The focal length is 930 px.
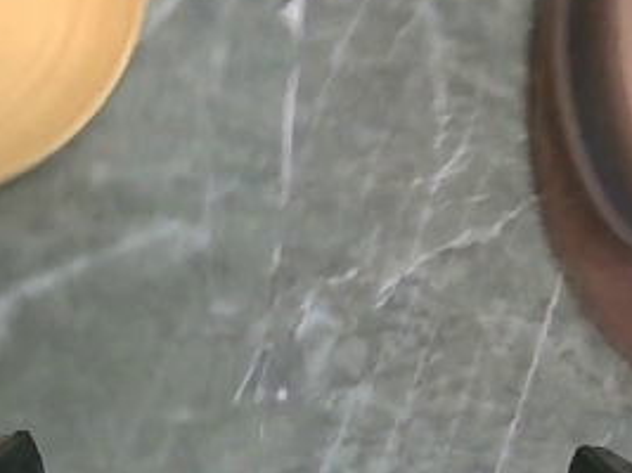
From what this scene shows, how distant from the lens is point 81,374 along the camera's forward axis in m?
0.31

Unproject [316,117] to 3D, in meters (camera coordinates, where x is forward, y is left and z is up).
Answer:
(0.405, 0.000, 0.050)

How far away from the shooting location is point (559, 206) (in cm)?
51.6

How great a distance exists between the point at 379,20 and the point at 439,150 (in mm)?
67

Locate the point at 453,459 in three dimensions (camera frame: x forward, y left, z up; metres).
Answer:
(0.431, -0.065, -0.106)

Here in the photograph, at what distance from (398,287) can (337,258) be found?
0.04m

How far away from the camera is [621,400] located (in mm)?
536

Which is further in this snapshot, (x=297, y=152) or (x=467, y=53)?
(x=467, y=53)

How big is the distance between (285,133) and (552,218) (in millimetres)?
190

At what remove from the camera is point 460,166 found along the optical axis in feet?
1.53

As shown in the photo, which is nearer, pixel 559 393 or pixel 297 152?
pixel 297 152

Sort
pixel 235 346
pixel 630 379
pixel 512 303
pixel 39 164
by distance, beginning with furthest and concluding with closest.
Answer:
1. pixel 630 379
2. pixel 512 303
3. pixel 235 346
4. pixel 39 164

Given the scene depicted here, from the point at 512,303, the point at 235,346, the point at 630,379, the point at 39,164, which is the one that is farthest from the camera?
the point at 630,379

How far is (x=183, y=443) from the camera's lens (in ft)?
1.10

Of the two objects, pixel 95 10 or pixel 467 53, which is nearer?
pixel 95 10

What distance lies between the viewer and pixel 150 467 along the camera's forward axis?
0.33 meters

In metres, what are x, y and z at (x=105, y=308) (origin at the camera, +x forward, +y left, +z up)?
(0.325, 0.073, -0.026)

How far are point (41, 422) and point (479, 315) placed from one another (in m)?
0.23

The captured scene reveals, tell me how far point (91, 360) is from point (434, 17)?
25.2 centimetres

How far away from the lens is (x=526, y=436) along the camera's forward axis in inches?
18.55

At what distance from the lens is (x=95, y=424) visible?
0.31 meters

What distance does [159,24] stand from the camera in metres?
0.36

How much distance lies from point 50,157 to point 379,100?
167 mm
